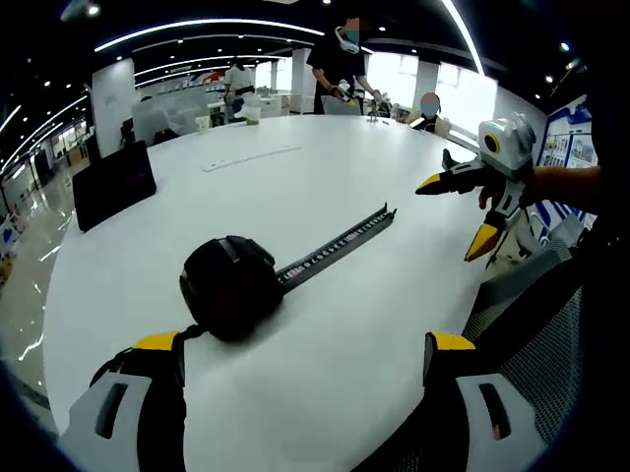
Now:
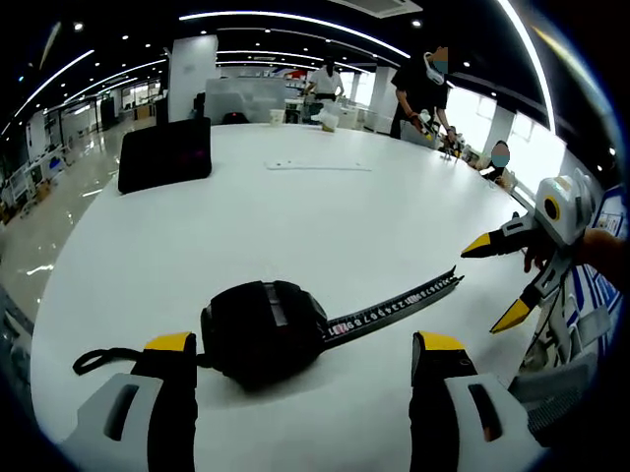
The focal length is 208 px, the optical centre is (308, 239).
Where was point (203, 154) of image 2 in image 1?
[145, 175]
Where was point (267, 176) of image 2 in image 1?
[205, 177]
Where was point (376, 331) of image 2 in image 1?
[325, 269]
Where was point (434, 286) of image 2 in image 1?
[369, 223]
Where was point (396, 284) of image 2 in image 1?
[334, 230]
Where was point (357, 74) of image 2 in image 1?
[275, 62]
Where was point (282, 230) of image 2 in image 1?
[228, 215]
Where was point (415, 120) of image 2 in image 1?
[336, 92]
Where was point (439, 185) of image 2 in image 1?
[366, 144]
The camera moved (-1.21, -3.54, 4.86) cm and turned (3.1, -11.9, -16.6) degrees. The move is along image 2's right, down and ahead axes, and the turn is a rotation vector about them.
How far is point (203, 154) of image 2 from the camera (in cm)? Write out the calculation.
Match in image 1: (145, 175)
Lens distortion: too large to triangulate
Estimated depth ~ 38.3 cm
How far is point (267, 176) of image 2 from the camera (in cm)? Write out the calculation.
Match in image 1: (205, 177)
Lens distortion: too large to triangulate
Estimated depth ~ 43.2 cm
